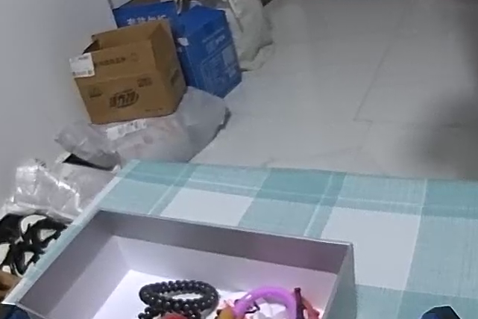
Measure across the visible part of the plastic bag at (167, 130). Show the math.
Actual size ≈ 44.4 cm
Edge pixels: (80, 157), (227, 112)
Apparent size = √((227 - 80)² + (157 - 112)²) = 154 px
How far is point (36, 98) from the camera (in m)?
1.189
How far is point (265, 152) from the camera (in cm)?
121.8
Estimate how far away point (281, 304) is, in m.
0.290
